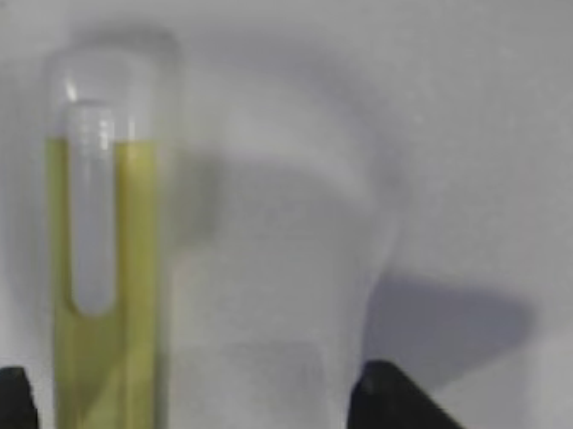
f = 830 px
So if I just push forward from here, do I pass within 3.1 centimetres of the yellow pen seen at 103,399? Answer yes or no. Yes.
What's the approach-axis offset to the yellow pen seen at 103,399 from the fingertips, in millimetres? 8 millimetres.
